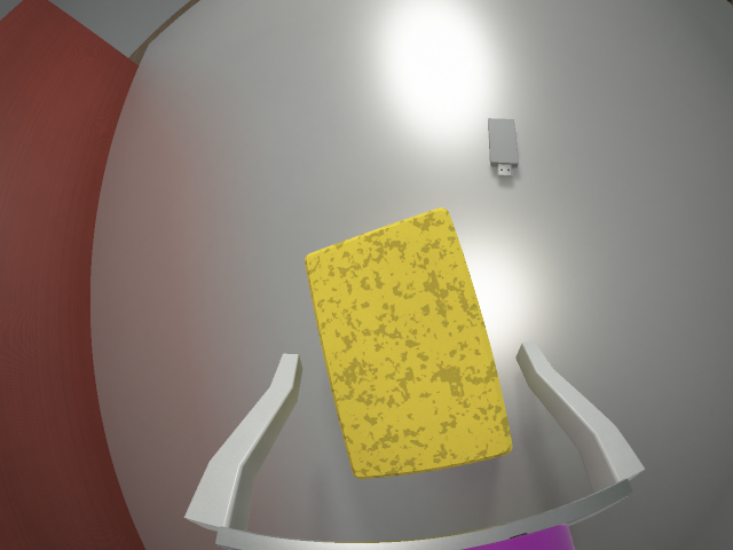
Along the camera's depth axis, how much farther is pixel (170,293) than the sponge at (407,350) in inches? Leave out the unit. 4.0
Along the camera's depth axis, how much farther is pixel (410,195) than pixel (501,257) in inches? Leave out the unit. 0.8
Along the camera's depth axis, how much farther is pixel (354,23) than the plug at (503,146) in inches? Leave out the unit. 2.5
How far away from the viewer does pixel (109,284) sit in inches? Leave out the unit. 9.8
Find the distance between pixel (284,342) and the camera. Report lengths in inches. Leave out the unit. 6.5
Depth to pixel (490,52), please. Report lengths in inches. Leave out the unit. 6.2
